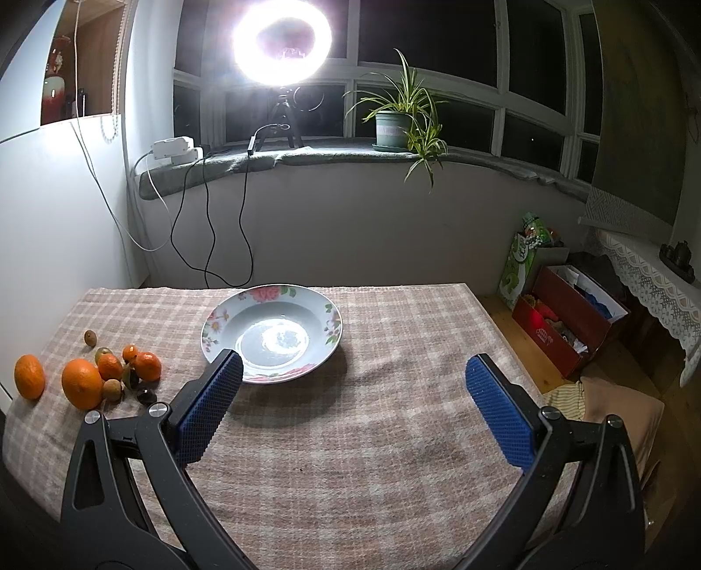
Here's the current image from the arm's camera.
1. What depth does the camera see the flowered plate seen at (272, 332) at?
Roughly 13.5 in.
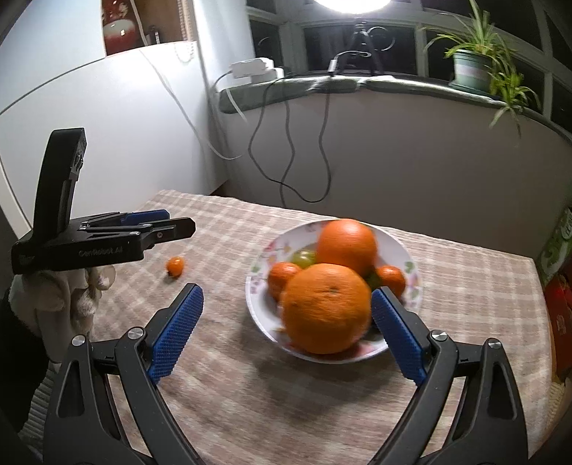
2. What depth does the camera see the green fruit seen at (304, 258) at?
Roughly 9.4 in.
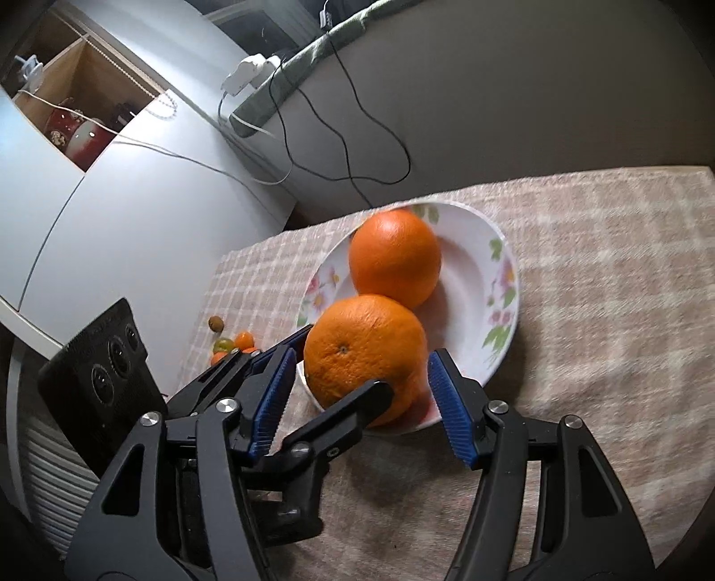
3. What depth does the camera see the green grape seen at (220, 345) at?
Roughly 13.1 in.
